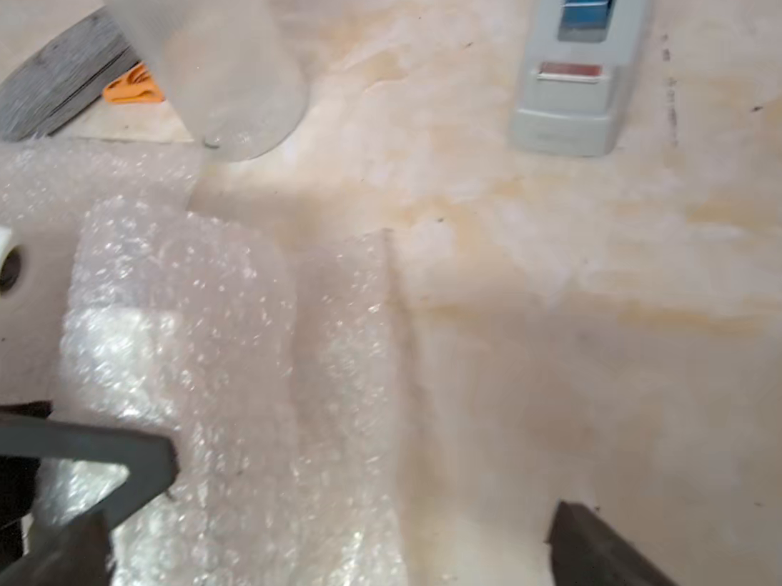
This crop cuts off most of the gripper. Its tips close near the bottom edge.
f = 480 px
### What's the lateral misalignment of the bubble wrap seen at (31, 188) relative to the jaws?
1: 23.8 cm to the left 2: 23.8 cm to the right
1: 23.8 cm to the left

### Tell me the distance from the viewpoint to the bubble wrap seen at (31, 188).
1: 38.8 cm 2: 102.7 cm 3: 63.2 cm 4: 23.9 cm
1: 38.8 cm

